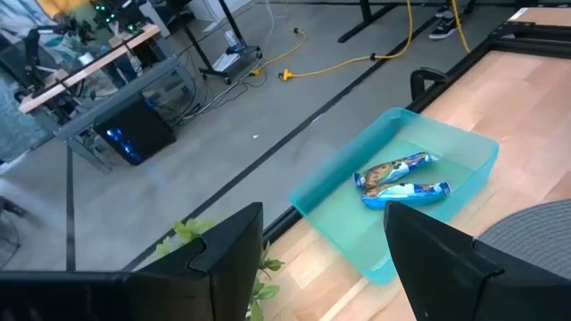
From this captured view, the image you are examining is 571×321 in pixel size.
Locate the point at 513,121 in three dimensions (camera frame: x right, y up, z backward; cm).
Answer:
(37.7, 7.0, -47.8)

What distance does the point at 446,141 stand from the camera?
1.500ft

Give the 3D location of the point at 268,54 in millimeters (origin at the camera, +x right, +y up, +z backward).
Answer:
(-243, 1327, -3525)

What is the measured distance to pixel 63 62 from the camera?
261.5 cm

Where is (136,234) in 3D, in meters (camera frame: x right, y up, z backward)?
(-1.092, -0.518, -2.075)

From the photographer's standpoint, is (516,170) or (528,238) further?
(516,170)

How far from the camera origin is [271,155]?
2.139m

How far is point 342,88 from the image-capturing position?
2.412 metres

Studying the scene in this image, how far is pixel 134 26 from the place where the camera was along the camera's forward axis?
2868mm

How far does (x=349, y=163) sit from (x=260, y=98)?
2.430 m

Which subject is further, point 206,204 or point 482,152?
point 206,204

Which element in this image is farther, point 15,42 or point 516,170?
point 15,42

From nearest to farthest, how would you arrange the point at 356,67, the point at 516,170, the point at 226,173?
the point at 516,170 → the point at 226,173 → the point at 356,67

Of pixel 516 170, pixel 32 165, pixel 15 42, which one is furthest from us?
pixel 32 165

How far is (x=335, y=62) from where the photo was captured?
2774mm

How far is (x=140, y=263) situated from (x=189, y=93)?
85.32 inches

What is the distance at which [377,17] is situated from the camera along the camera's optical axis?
312.7 centimetres

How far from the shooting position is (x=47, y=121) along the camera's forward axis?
2.512m

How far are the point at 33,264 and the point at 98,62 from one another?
1.743 m

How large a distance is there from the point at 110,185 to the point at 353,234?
291.1cm

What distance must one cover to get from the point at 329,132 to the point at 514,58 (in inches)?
58.87

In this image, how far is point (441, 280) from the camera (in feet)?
0.229

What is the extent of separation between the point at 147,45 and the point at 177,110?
72.6 cm
